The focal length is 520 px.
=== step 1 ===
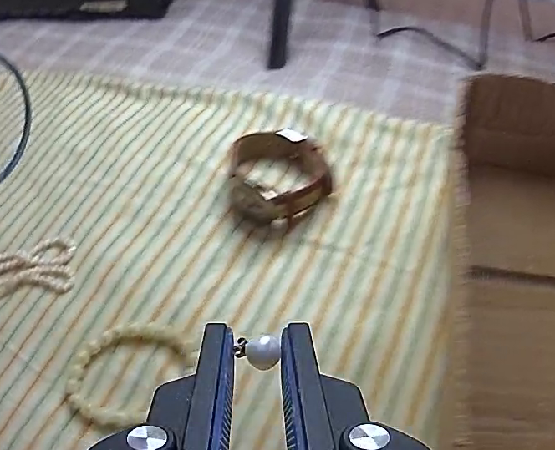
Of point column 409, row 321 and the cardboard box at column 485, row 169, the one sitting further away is the cardboard box at column 485, row 169.
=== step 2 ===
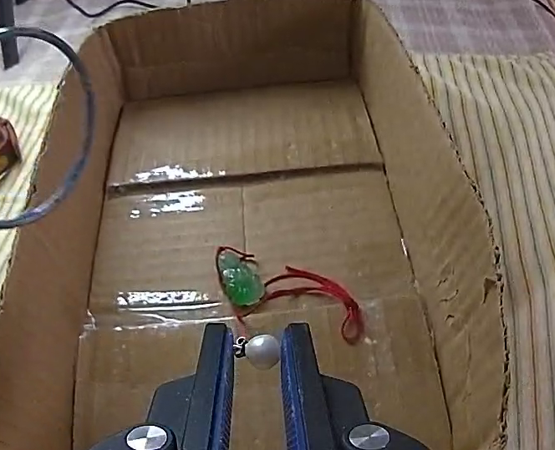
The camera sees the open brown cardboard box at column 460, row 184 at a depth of 19 cm.
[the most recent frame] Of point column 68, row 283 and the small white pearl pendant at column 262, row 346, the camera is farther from point column 68, row 283.
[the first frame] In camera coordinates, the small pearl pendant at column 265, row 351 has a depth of 12 cm.
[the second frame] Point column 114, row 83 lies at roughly 30 cm from the camera.
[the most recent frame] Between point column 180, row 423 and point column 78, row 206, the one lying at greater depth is point column 78, row 206.
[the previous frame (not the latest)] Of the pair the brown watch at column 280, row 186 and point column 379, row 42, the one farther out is point column 379, row 42.
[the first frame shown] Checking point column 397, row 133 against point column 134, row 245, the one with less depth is point column 134, row 245.
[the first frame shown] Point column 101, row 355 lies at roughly 23 cm from the camera.
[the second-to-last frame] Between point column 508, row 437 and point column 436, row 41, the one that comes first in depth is point column 508, row 437.
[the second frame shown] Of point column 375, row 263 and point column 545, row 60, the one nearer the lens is point column 375, row 263.
